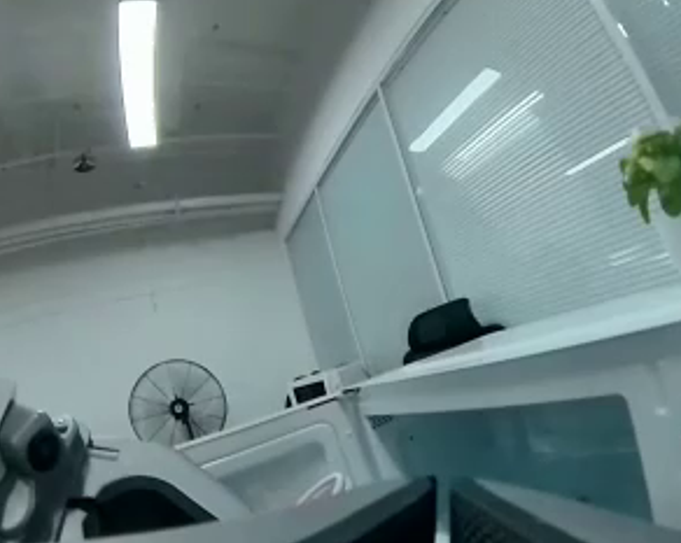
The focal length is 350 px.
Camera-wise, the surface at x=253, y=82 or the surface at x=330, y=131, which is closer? The surface at x=330, y=131
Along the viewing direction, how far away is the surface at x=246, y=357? About 10.5 ft
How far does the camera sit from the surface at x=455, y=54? About 4.2 ft
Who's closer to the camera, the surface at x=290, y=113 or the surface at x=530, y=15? The surface at x=530, y=15
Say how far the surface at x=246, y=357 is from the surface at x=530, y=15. About 10.3 ft
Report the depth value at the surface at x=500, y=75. About 3.6 ft
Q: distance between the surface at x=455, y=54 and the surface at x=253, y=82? About 7.5 ft
